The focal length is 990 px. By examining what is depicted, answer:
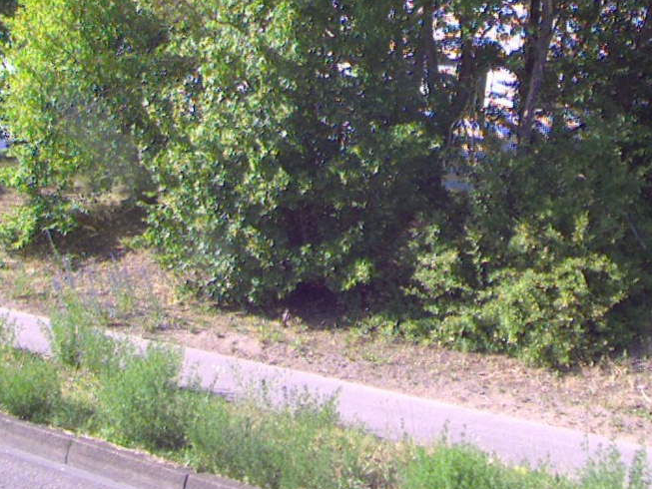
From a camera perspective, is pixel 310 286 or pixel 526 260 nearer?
pixel 526 260

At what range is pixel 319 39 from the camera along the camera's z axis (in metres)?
10.6

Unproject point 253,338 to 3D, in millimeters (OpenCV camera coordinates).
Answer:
(-855, 1059, 11441)

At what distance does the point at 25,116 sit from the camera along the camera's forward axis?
14.4m

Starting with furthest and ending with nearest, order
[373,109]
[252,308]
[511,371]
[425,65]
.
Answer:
[425,65]
[252,308]
[373,109]
[511,371]

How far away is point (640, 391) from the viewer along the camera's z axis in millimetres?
9797

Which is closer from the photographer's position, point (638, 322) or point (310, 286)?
point (638, 322)

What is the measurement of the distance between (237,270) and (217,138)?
5.17 feet

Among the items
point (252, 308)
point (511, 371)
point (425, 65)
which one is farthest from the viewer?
point (425, 65)

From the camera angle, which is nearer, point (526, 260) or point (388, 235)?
point (526, 260)

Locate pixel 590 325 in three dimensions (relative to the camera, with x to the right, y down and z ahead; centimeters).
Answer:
(289, 86, 1078)

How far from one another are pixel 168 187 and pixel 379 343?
3.52 metres

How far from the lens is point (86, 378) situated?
28.2ft

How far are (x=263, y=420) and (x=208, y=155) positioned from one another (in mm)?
4799

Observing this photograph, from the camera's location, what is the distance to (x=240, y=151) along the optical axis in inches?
459

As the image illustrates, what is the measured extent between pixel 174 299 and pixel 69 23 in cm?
400

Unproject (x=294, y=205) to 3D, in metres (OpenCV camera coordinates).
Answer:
(-0.38, -0.44, 11.57)

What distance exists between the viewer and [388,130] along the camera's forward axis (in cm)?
1219

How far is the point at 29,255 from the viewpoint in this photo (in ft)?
50.4

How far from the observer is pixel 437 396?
32.3 ft

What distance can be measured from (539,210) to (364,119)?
2183 mm

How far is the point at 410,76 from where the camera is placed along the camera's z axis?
551 inches

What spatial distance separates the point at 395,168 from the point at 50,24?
19.0 feet
